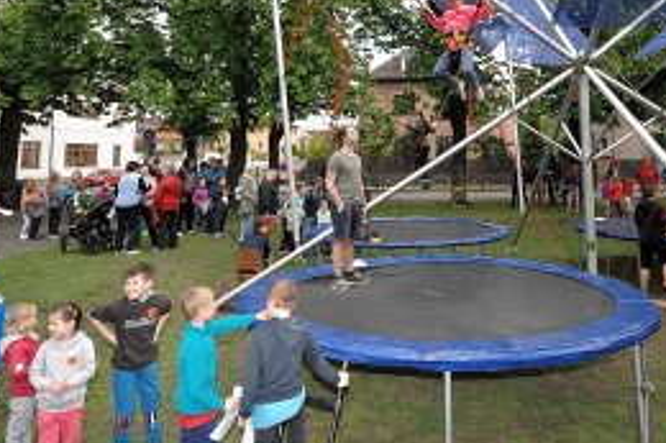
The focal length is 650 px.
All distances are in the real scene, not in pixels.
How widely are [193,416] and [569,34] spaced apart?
7387mm

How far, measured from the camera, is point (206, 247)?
13592 millimetres

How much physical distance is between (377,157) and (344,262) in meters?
31.8

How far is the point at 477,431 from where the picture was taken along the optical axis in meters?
5.16

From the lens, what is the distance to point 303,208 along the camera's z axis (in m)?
15.6

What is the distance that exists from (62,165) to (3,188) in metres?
23.1

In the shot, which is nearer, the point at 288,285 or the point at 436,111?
the point at 288,285

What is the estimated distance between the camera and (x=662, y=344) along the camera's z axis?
23.6 ft

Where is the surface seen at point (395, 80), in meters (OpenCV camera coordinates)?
(4.41, -9.92, 43.82)

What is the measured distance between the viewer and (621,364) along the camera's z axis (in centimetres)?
676

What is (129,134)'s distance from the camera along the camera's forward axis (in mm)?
44856

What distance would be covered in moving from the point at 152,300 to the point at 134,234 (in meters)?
8.56

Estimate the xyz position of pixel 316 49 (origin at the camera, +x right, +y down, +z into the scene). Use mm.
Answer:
(-422, -4482, 16255)

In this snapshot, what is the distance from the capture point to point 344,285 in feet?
22.4

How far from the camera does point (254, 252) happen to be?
8.84m

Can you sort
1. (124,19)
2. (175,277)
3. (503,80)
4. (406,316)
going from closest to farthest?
(406,316), (175,277), (124,19), (503,80)

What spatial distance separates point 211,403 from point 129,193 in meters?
8.89

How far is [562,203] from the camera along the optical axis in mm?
23034

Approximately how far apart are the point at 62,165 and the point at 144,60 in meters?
28.1

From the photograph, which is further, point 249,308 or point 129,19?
point 129,19

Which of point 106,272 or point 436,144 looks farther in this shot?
point 436,144

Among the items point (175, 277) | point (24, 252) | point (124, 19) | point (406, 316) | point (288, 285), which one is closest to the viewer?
point (288, 285)

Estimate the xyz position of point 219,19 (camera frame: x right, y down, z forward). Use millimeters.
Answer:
(-2861, -5125, 15779)
